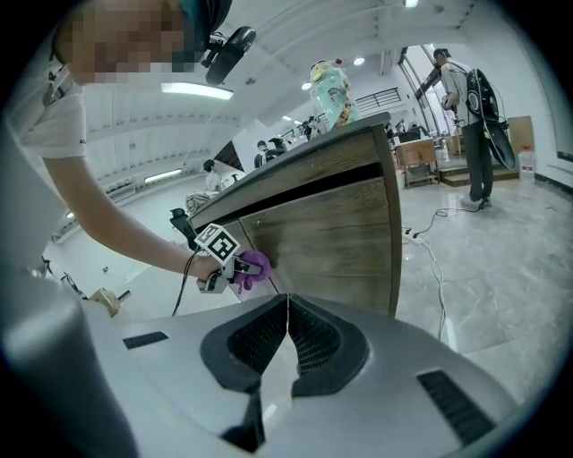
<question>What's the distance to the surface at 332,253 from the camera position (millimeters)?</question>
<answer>approximately 280 mm</answer>
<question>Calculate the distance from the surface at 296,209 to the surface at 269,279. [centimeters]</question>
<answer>approximately 29.5 cm</answer>
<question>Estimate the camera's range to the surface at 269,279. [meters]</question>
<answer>approximately 0.454 m</answer>
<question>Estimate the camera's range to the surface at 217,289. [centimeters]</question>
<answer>approximately 29.6 cm</answer>
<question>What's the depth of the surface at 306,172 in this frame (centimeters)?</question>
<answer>approximately 22.6 cm</answer>
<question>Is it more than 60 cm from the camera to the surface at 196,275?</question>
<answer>no</answer>
